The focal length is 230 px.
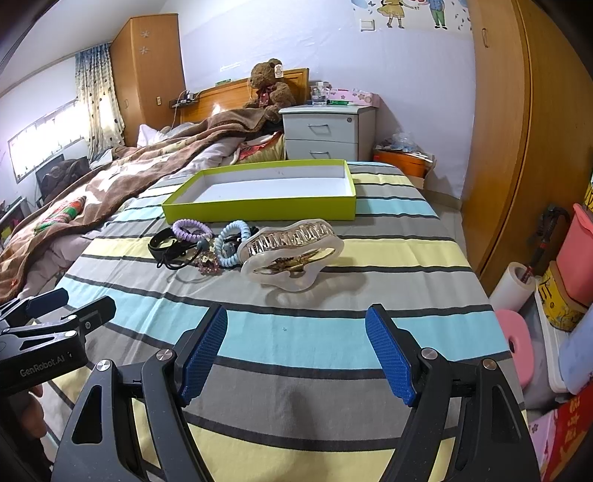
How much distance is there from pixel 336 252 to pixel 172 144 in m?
1.381

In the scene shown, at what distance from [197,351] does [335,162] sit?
38.1 cm

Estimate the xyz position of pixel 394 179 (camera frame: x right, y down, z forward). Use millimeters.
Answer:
(181, -114, 386)

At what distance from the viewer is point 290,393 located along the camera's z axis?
0.415ft

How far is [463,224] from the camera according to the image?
1.055 m

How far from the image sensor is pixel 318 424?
0.352 feet

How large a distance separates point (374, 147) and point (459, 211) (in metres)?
0.701

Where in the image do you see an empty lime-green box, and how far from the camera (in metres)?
(259, 209), 0.291 metres

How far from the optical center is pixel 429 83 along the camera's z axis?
0.948m

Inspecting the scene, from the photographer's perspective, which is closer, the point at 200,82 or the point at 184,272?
the point at 184,272

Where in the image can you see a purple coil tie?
(192,230)

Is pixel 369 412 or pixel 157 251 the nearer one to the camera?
pixel 369 412

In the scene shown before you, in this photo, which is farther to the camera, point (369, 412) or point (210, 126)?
point (210, 126)

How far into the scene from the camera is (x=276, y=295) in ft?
0.650

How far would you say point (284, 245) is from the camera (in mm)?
183

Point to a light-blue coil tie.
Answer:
(231, 246)

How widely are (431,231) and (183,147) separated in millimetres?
1293

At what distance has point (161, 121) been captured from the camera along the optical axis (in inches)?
70.01

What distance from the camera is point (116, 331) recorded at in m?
0.163

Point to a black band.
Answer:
[162, 246]

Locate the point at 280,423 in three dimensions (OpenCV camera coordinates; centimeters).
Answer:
(-1.0, 11.3, 10.9)
